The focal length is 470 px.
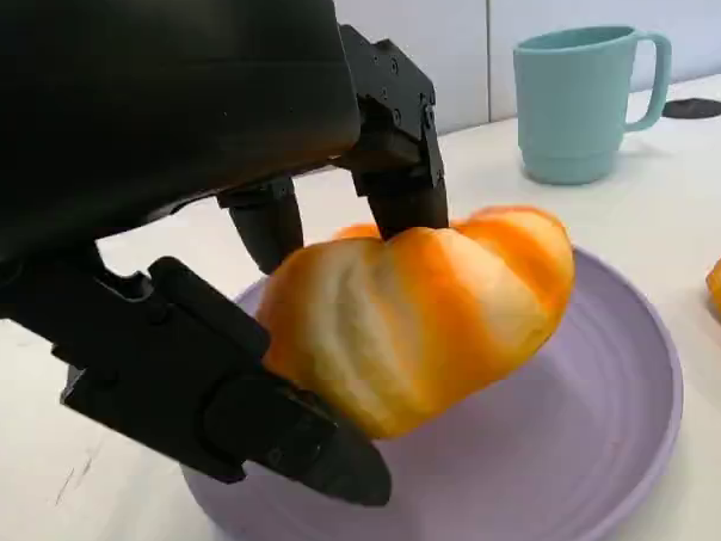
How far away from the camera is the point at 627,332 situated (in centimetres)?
17.6

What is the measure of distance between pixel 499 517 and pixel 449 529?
0.052ft

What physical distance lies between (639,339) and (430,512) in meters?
0.098

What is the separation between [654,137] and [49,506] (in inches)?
16.75

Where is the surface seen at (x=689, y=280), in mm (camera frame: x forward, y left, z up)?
(217, -155, -5)

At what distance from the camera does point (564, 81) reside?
0.893 ft

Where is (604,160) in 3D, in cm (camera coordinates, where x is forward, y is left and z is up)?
(30.3, -15.9, 7.2)

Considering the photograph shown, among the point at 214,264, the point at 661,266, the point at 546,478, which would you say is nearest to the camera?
the point at 546,478

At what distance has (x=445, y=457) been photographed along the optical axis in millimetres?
167

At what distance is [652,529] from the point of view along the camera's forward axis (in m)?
0.137

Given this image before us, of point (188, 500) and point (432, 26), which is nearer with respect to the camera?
point (188, 500)

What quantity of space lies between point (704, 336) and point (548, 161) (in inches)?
6.27

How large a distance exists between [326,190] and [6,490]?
0.286 meters

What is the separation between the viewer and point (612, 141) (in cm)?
29.5

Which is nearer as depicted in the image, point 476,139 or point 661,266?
point 661,266

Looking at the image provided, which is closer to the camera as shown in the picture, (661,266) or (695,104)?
(661,266)

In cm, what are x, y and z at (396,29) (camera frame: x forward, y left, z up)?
(40.2, -3.1, 20.9)

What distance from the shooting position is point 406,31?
403 millimetres

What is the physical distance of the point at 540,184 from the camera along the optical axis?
0.326m

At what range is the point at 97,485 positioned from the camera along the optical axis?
190 mm

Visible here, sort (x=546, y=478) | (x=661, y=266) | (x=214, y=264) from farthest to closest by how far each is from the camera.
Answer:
(x=214, y=264) → (x=661, y=266) → (x=546, y=478)

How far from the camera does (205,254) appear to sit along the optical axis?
338 mm

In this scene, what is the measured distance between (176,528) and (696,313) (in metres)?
0.226
